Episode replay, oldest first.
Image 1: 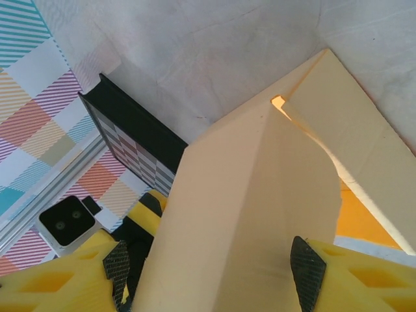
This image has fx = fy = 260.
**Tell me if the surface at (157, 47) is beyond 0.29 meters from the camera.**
no

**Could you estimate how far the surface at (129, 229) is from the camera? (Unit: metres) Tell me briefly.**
0.266 meters from the camera.

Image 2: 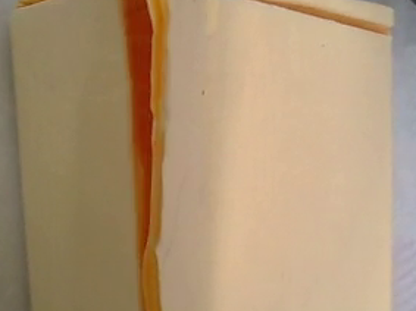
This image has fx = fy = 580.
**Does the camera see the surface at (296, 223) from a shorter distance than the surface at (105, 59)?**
no

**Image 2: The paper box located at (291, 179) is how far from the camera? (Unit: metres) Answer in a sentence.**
The camera is 0.120 meters from the paper box located at (291, 179).

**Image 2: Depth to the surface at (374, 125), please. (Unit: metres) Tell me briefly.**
Approximately 0.155 meters.

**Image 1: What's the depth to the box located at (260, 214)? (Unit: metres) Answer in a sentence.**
It's roughly 0.100 meters from the lens.

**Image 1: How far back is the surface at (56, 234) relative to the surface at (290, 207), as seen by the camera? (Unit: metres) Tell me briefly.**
0.140 meters, approximately.

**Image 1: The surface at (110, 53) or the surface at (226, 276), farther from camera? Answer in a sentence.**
My answer is the surface at (110, 53).

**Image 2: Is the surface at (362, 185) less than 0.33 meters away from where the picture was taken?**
yes

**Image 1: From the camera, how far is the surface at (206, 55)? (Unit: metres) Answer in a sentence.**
I'd estimate 0.181 meters.

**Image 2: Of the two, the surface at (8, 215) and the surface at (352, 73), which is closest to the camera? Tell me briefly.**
The surface at (8, 215), it seems.

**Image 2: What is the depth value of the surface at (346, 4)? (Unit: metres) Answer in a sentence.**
That's 0.139 meters.

